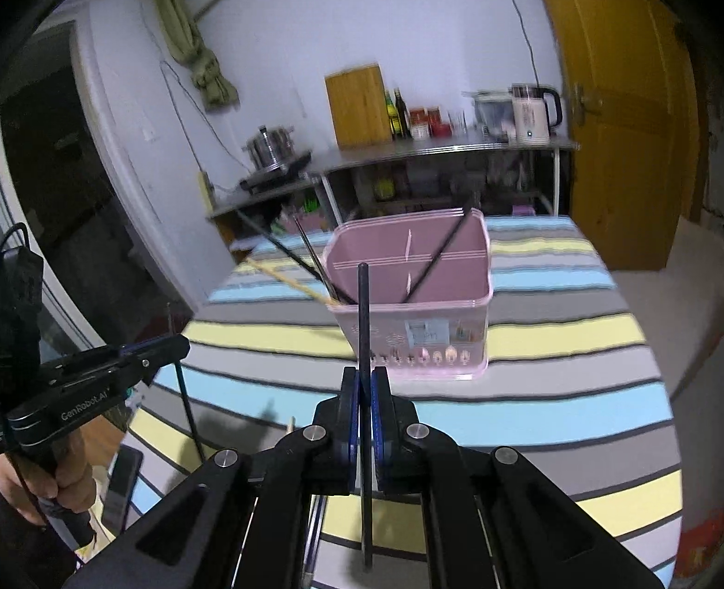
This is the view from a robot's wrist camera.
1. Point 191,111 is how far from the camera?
~1.165 m
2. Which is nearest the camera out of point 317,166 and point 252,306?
Point 252,306
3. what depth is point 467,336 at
~0.235 m
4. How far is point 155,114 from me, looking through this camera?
~0.950 m
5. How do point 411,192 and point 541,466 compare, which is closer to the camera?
Point 541,466
